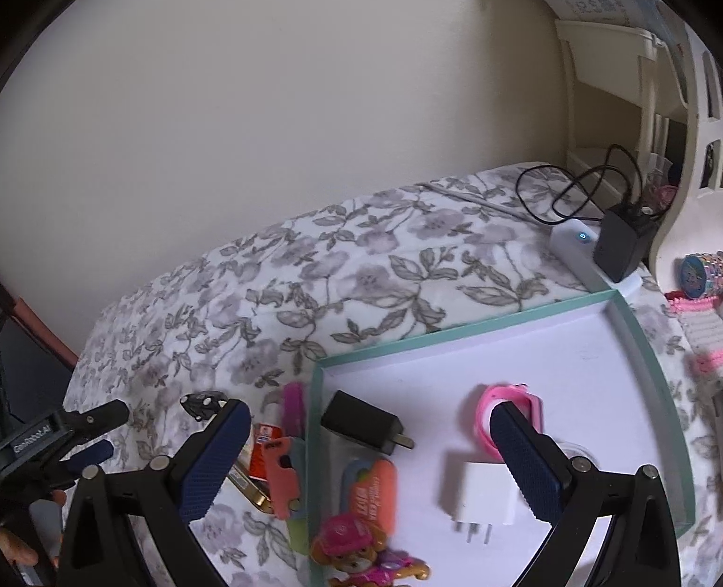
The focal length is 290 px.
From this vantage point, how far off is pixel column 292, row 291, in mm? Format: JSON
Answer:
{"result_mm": 360}
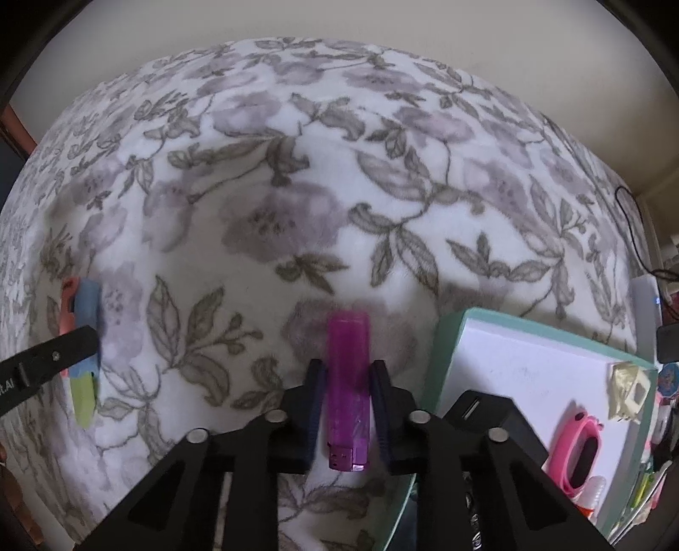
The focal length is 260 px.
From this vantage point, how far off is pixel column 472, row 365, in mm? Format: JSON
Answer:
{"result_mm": 127}
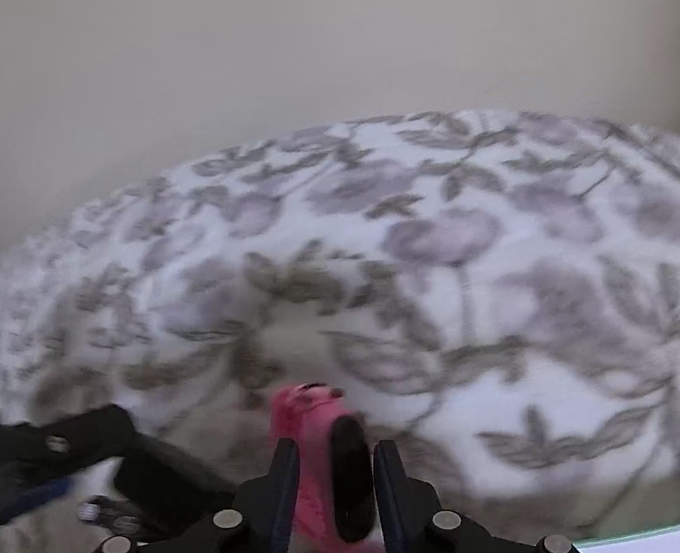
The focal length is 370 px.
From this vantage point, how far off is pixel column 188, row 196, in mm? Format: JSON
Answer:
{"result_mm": 327}
